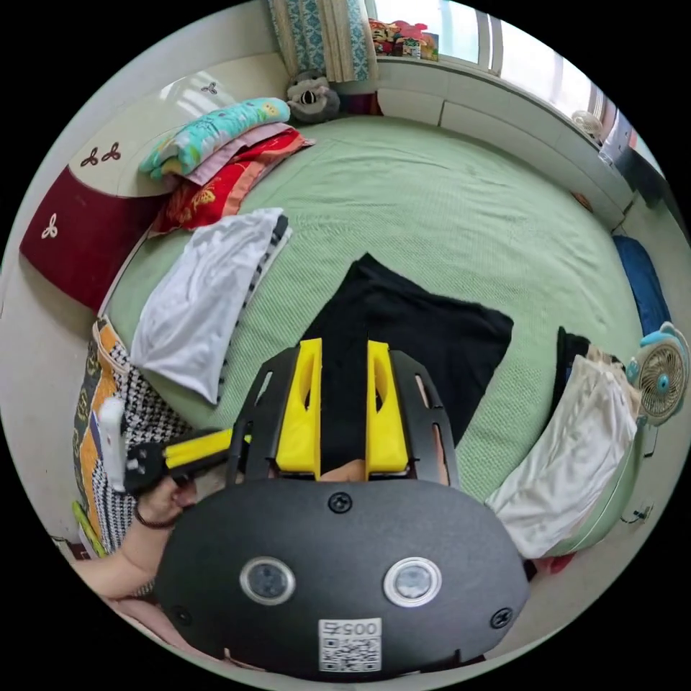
**Question:** What distance separates the surface at 351,172 from the surface at 345,422 (mm)? A rough figure will do.
**Answer:** 793 millimetres

**Question:** I'd like the distance from the camera to the surface at 345,422. Use mm. A rough figure will do.
**Answer:** 343 millimetres

**Question:** Please compute the straight-line distance between the surface at 267,304 and the surface at 246,245. Use mm. A rough figure will do.
**Answer:** 140 millimetres

**Question:** I want to know how far the surface at 246,245 is from the camera. Use mm. A rough figure will do.
**Answer:** 373 millimetres

**Question:** Need depth of the surface at 351,172 from the camera. Use mm. A rough figure will do.
**Answer:** 558 millimetres

**Question:** Say the depth of the surface at 223,391. Use mm. A rough figure will do.
**Answer:** 389 millimetres

**Question:** Depth estimate for the surface at 358,324, please. Use mm. A rough figure will do.
**Answer:** 383 millimetres

